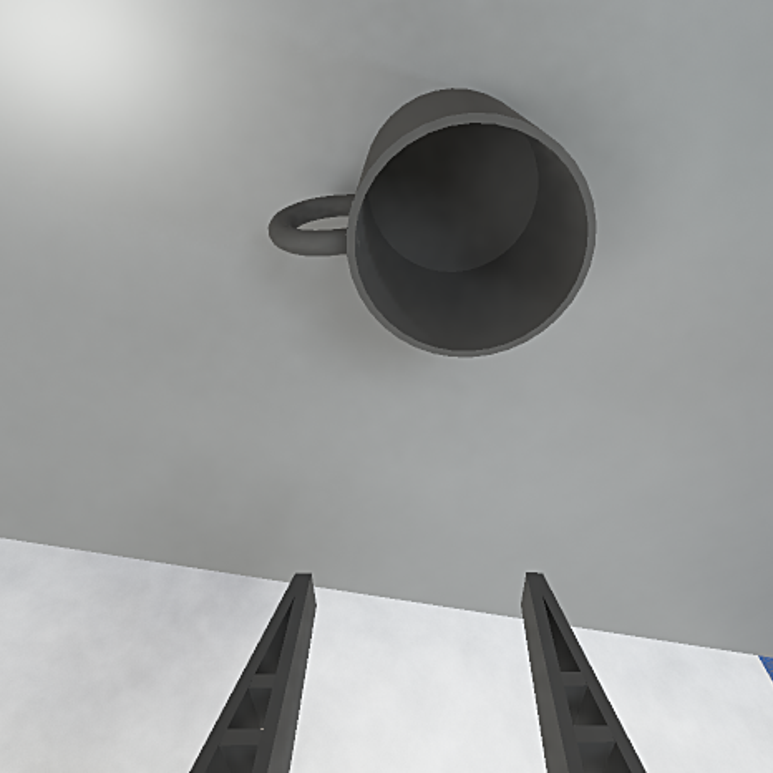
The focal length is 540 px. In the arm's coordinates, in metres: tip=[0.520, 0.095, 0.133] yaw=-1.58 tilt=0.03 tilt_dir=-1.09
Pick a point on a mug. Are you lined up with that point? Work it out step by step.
Mug: at (458, 226)
Going straight down, the gripper lands at: (411, 276)
Gap right in the picture: about 0.025 m
Gap up in the picture: about 0.030 m
Picture right, in the arm's axes = (cos(yaw), sin(yaw)) = (cos(-1.58), sin(-1.58)) = (-0.009, -1.000)
Picture up, in the arm's axes = (-sin(yaw), cos(yaw)) = (1.000, -0.009)
Move = gap right * picture right + gap up * picture up = 0.025 * (-0.009, -1.000) + 0.030 * (1.000, -0.009) = (0.030, -0.025) m
New position = tip + move = (0.520, 0.095) + (0.030, -0.025) = (0.550, 0.070) m
Length of the move = sqrt(0.030^2 + (-0.025)^2) = 0.039 m
Lined up (within 0.02 m)? 0.039 >= 0.02, so no
